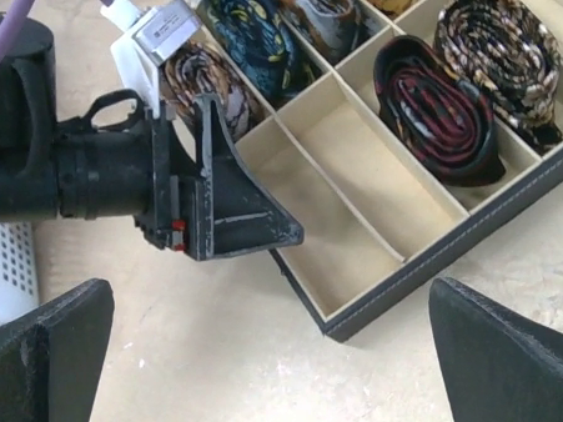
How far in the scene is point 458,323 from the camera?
0.127 metres

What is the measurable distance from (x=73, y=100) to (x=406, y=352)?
444mm

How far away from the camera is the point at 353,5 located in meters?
0.433

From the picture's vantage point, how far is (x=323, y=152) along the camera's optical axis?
0.459 meters

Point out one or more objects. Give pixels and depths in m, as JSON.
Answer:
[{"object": "black box", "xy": [486, 237], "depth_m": 0.391}]

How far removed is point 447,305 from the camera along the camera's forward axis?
0.134 metres

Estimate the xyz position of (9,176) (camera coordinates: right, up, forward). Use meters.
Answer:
(-0.152, 0.019, 0.301)

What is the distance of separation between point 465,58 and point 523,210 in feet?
0.377

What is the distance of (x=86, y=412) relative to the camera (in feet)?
0.418

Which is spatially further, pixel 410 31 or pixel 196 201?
pixel 410 31

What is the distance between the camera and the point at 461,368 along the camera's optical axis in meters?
0.124

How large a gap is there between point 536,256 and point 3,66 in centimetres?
34.9

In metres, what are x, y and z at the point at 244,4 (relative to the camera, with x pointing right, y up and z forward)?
(-0.031, 0.171, 0.456)

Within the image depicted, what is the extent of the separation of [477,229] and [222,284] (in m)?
0.207

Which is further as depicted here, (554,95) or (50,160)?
(554,95)

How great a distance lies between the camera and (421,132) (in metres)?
0.371

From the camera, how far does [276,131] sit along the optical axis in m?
0.454

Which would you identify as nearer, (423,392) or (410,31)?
(423,392)
